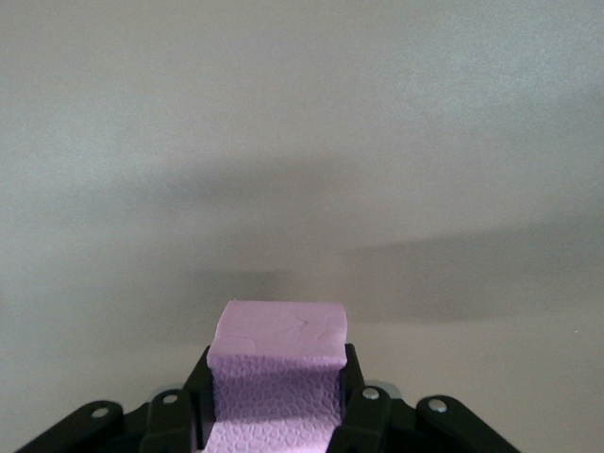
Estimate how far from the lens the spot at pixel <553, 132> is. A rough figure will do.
243 mm
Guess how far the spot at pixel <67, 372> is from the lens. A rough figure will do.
359 mm
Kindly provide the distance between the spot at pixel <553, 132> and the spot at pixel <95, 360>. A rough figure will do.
429 mm
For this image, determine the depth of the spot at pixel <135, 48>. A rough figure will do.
268 mm
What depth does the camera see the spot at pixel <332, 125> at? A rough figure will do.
262 mm
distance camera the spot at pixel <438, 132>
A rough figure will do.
253 mm
